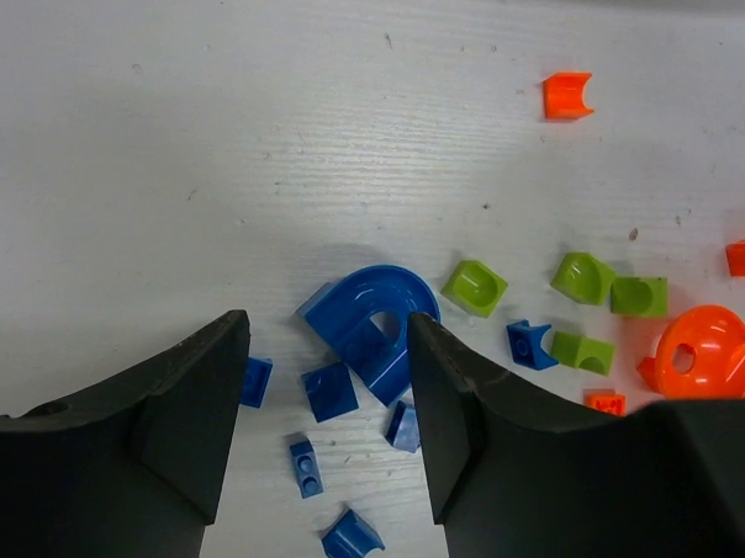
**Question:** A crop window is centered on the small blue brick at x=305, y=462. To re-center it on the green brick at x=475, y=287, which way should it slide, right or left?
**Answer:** Right.

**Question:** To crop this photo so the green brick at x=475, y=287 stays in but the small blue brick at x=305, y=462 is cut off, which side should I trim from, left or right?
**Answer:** Left.

